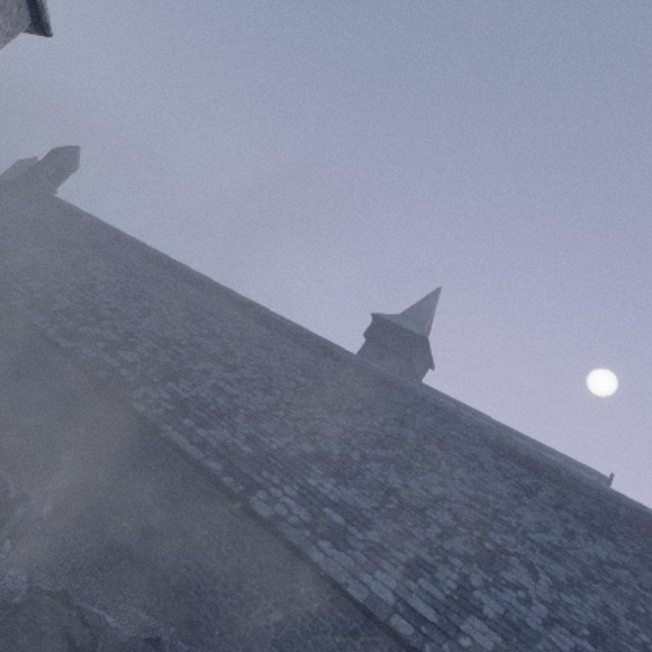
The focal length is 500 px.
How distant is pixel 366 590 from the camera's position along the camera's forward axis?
33.1ft

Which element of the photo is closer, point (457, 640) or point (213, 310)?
point (457, 640)

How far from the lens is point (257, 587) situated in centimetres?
1071

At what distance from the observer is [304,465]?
43.2 ft

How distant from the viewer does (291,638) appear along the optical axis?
10035 millimetres

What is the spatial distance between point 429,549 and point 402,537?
24.7 inches

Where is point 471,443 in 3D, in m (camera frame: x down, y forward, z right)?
(3.71, 16.10, 4.64)

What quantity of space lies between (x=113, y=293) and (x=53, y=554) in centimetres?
1325

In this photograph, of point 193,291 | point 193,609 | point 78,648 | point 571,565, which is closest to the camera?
point 78,648

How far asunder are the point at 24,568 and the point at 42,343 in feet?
30.4

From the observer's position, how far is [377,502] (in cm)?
1246

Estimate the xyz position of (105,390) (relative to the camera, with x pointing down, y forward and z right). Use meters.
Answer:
(1.80, 14.45, -6.28)

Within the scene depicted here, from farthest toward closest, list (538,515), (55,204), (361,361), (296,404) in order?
(55,204) → (361,361) → (296,404) → (538,515)

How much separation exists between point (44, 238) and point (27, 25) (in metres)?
18.2

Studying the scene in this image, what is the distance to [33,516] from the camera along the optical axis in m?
10.1

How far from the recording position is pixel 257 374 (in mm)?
17131

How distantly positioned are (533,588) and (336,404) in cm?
750

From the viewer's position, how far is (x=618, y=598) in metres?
11.3

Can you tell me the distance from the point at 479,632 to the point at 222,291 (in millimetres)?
17901

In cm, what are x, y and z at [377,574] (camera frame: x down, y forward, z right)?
(506, 1049, 106)

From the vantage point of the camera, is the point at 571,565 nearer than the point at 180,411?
Yes

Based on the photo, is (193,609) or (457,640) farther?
(193,609)

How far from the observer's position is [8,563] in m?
8.27
